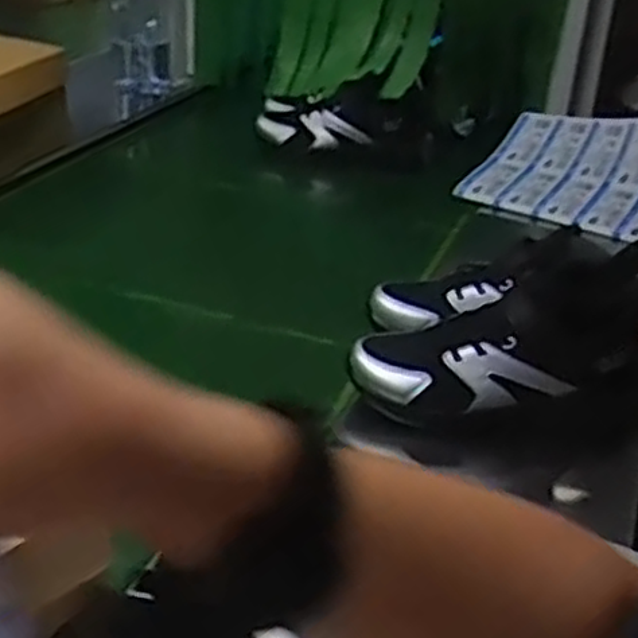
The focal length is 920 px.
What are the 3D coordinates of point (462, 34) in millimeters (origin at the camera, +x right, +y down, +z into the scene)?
(190, -376, 1236)

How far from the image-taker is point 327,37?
4.211 feet

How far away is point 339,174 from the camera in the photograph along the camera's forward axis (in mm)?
1242

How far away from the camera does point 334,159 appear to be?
1.238 m

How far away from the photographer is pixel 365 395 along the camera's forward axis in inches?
28.51

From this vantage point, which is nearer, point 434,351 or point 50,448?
point 50,448

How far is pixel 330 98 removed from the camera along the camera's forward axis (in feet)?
4.000

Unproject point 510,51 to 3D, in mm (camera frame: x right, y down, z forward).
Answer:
(247, -343, 1199)

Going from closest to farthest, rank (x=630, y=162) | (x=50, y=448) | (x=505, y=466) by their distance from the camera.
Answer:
1. (x=50, y=448)
2. (x=505, y=466)
3. (x=630, y=162)

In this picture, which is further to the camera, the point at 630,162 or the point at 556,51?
the point at 556,51

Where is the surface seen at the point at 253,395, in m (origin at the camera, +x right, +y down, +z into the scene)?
(-0.060, 0.070, 0.847)

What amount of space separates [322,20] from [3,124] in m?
0.467

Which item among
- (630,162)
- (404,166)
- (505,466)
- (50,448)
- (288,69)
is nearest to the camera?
(50,448)

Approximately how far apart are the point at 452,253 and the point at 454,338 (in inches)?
13.23

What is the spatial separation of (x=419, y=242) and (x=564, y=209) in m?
0.210

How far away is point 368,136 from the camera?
1.194 metres

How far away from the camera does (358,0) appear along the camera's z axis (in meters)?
1.251

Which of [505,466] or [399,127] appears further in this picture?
[399,127]

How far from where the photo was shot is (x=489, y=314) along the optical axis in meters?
0.687

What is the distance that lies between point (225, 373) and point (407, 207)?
434mm

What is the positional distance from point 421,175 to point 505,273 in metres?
0.424

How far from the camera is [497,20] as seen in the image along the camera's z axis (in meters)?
1.196

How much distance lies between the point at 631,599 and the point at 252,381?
56.8 centimetres
